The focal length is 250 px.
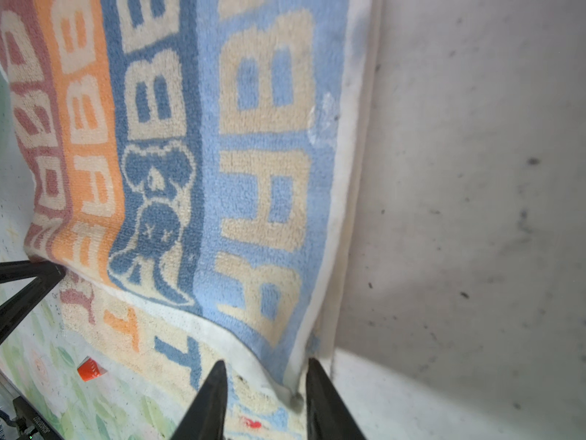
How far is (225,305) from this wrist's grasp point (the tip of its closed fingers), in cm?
3.1

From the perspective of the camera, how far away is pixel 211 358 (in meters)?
0.129

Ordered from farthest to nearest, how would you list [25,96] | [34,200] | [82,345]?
[82,345] → [34,200] → [25,96]

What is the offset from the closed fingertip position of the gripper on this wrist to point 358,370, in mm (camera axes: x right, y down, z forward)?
(38, 4, 13)

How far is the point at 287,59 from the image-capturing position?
8.2 centimetres

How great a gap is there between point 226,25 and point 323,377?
117 millimetres

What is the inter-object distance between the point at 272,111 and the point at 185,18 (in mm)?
50

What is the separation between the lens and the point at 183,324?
12.3cm

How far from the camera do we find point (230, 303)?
0.106 meters

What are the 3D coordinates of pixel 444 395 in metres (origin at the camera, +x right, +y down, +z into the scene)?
(0.054, 0.059, 0.092)

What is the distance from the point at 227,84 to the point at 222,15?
21 mm

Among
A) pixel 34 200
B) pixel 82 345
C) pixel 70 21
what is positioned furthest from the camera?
pixel 82 345

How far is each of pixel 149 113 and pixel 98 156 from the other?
1.99 inches

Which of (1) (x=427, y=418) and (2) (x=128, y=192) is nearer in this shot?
(1) (x=427, y=418)

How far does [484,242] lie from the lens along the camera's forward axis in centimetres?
8.1

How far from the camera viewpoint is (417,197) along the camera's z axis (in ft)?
0.279

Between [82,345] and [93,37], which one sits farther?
[82,345]

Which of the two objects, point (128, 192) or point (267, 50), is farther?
point (128, 192)

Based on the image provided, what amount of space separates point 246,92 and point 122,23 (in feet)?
0.239

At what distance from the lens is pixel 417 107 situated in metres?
0.081

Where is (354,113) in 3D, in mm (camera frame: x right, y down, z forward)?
(19, -31, 81)

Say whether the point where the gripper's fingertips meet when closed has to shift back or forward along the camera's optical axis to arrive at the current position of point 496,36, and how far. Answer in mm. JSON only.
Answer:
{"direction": "back", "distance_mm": 18}

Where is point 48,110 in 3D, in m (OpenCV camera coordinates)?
(-0.153, -0.064, 0.141)

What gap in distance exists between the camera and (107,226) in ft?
0.447

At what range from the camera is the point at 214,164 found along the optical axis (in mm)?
99

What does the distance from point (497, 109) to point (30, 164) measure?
0.279m

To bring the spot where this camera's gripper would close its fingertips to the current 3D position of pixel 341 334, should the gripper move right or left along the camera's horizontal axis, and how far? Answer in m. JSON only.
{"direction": "right", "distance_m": 0.031}
